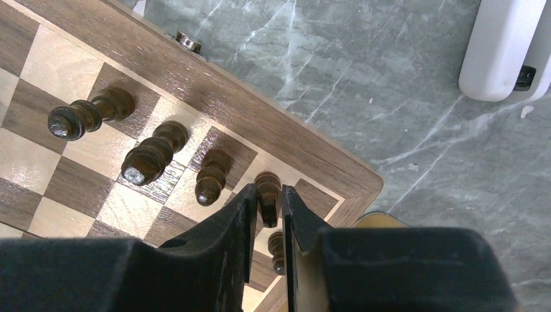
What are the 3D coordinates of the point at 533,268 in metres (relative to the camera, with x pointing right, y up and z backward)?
(0.233, -0.105, -0.257)

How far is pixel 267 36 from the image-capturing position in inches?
6.52

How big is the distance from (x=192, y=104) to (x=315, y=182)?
8.6 centimetres

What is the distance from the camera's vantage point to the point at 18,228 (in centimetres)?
16.9

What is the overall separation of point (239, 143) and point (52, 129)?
0.085 meters

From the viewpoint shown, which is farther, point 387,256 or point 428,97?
point 428,97

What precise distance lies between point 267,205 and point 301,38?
100 millimetres

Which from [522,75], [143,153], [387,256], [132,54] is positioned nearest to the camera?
[387,256]

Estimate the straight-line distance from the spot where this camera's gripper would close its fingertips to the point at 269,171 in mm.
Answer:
23

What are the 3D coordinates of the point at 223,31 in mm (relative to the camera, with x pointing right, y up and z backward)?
(-33, 71, -163)

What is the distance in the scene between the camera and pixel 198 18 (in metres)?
0.159

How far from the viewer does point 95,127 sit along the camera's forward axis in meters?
0.120

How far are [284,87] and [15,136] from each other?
151 mm

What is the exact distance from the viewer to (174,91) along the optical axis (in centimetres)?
14.9

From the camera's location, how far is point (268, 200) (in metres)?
0.150

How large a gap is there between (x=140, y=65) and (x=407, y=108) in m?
0.164

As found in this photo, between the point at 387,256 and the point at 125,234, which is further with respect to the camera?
the point at 125,234

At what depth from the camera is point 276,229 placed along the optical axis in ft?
0.606

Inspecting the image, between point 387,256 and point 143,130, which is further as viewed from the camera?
point 143,130

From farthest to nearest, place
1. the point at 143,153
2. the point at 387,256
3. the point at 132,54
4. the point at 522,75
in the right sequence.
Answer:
1. the point at 522,75
2. the point at 132,54
3. the point at 143,153
4. the point at 387,256

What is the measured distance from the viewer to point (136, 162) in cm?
10.8

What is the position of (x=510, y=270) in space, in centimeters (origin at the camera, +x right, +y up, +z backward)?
(21.1, -10.6, -25.6)

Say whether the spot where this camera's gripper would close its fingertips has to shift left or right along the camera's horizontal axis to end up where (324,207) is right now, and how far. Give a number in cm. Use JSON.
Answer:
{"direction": "right", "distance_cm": 3.4}

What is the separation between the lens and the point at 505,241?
0.242 meters

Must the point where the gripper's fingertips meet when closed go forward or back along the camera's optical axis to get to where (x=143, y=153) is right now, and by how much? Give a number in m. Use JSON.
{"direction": "back", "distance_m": 0.037}

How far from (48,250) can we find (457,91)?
8.67 inches

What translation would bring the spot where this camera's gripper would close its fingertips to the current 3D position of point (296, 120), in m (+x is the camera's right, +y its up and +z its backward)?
(0.015, 0.038, -0.013)
